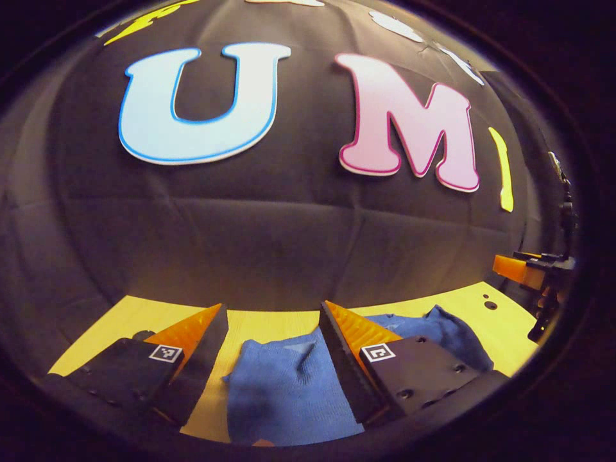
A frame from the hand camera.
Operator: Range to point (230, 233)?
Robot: 28.6 centimeters
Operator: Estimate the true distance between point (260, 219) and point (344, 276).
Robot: 18.3 centimeters
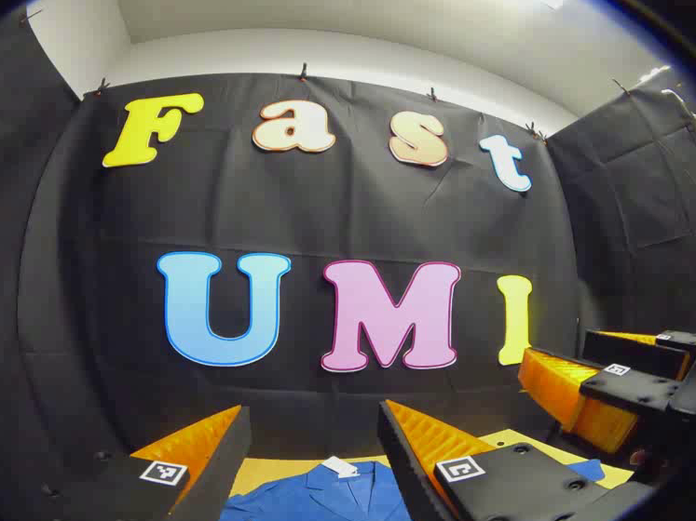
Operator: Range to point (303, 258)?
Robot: 72.9 centimeters
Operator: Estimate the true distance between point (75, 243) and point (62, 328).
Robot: 29.6 centimeters
